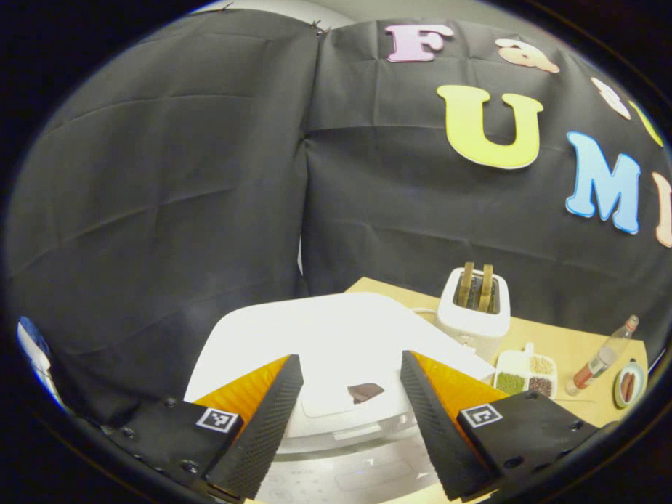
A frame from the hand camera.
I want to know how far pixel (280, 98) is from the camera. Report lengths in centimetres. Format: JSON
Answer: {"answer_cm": 52.3}
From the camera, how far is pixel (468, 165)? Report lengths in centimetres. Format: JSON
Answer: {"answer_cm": 46.5}
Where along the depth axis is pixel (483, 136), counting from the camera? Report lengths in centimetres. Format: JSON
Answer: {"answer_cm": 41.8}
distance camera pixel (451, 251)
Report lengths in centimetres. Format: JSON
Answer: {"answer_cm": 57.6}
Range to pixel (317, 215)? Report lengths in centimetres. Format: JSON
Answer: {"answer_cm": 78.2}
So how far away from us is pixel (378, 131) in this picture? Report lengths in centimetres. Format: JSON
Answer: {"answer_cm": 55.6}
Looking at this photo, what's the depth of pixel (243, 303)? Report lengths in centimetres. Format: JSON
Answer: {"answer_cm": 65.1}
